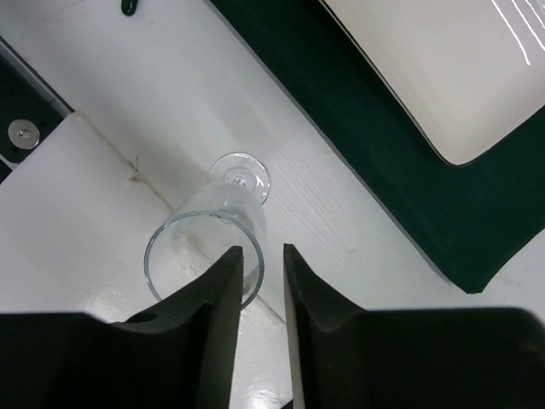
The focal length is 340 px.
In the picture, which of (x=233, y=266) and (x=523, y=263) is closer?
(x=233, y=266)

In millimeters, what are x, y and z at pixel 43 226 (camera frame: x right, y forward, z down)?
(-249, 359, 21)

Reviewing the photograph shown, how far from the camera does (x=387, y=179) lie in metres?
0.356

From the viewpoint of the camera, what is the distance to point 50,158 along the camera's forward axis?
0.343m

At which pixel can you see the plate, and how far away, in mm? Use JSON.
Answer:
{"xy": [443, 77], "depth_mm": 325}

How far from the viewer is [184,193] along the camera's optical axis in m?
0.359

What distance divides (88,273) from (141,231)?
81 mm

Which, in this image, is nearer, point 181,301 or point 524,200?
point 181,301

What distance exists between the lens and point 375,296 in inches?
15.64

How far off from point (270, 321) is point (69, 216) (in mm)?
252

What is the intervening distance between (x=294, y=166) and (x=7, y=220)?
0.312m

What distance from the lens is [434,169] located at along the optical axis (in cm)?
35.6

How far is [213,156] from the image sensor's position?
0.351m

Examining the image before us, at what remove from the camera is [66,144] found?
341 mm

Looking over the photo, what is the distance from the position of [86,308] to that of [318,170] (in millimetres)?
306

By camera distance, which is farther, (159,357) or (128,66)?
(128,66)

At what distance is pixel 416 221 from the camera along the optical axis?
0.370 metres

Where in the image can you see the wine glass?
(223, 214)

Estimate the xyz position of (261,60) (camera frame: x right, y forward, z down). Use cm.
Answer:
(-1.2, 32.5, -14.2)
